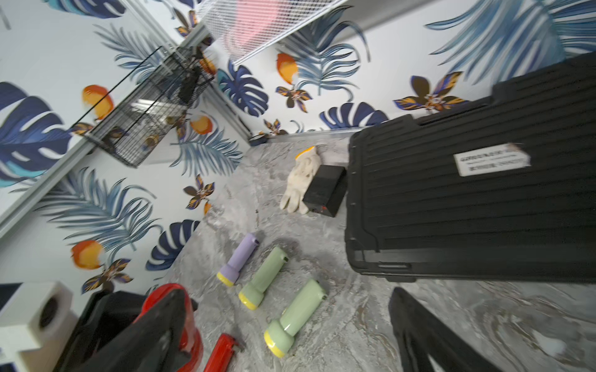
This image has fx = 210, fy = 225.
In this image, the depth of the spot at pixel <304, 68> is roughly 55 cm.
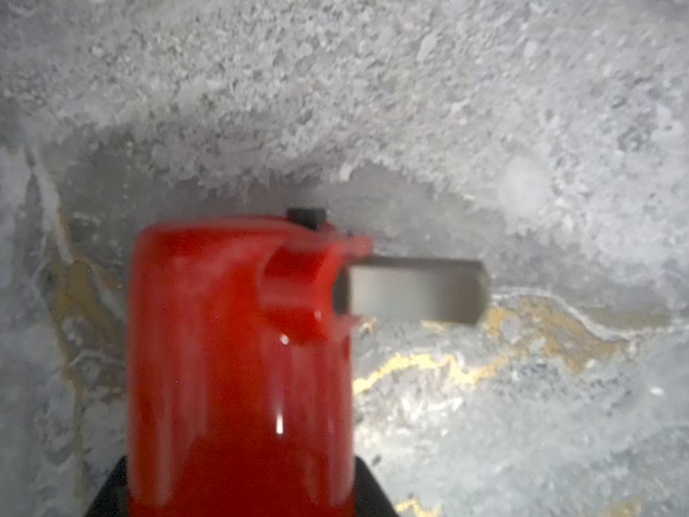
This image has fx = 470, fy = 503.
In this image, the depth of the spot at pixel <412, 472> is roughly 11 cm.
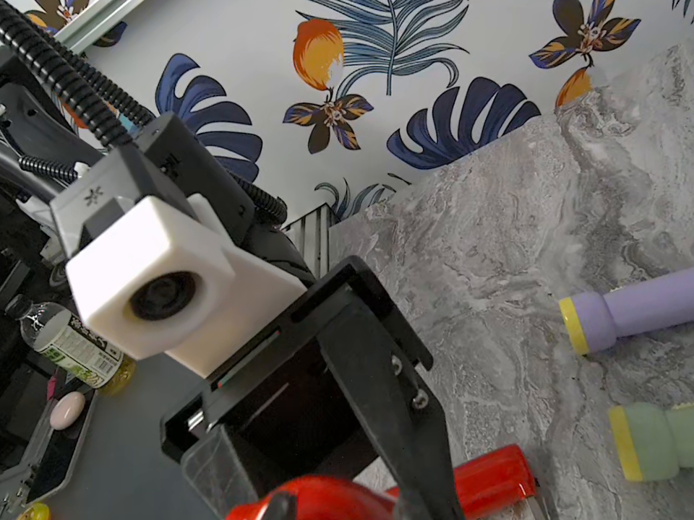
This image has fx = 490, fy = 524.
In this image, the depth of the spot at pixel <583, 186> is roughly 53 cm.
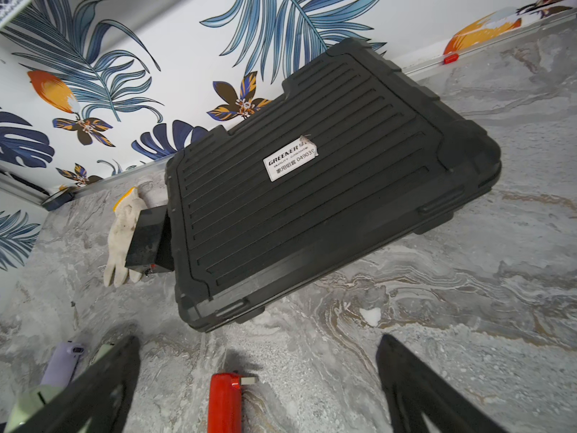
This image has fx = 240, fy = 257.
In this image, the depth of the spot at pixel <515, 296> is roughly 26 cm.
